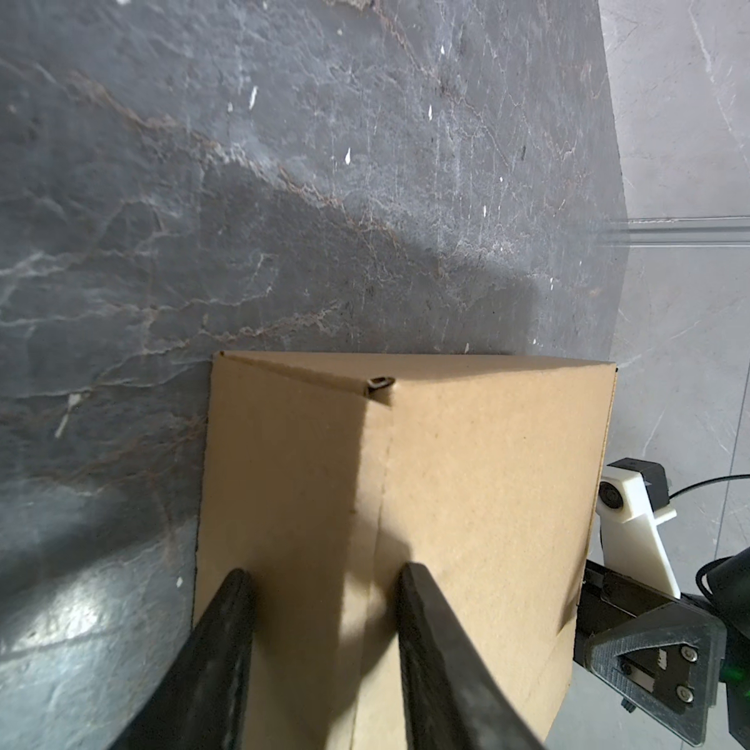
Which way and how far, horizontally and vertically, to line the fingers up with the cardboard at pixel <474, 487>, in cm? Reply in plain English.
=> That's 4.0 centimetres right and 0.9 centimetres up.
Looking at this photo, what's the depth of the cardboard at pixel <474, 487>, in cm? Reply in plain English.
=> Maybe 11.2 centimetres.
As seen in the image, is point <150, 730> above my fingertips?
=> No.
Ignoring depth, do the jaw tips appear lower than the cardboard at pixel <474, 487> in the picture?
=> Yes.
